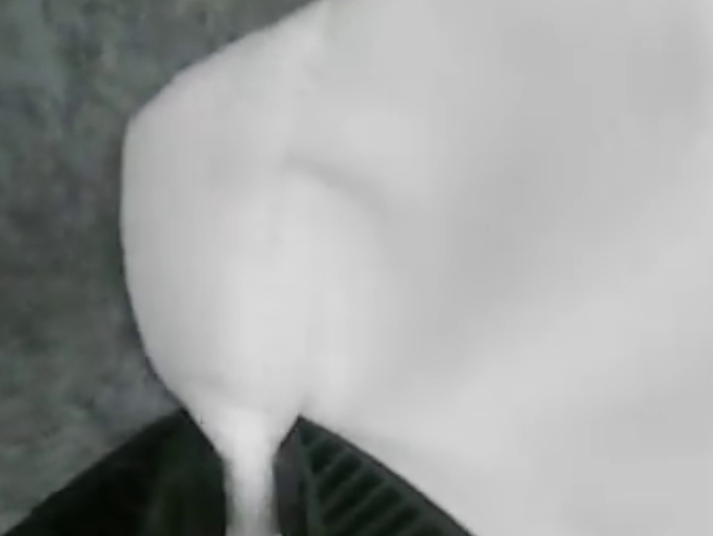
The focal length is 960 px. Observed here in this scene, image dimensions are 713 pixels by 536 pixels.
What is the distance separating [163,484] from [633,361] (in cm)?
5.5

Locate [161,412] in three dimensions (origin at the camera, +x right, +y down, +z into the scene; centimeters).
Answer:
(-2.3, 1.7, 11.2)

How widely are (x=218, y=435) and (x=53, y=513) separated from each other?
0.02m

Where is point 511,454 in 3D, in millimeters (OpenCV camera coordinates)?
(18, 22, 114)

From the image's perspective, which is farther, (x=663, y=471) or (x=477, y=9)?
(x=663, y=471)

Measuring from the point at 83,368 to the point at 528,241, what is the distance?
0.172ft

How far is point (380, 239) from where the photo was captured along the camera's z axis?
10.2 cm

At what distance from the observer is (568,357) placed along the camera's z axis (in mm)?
109

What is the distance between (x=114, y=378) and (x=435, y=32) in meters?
0.05

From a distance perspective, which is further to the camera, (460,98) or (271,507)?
(271,507)

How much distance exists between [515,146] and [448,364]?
1.03 inches

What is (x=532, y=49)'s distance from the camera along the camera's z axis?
0.309 ft

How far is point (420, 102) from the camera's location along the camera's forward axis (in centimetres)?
9.6

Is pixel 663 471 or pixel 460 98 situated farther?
pixel 663 471

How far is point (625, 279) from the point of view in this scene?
0.10 m

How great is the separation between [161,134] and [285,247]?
1.8 centimetres

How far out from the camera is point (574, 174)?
9.9cm

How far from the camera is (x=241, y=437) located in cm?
11.3

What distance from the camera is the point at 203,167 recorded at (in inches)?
3.83

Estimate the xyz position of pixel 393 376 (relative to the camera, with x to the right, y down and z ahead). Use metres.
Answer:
(0.004, 0.012, 0.110)

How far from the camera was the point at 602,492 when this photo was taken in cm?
11.7
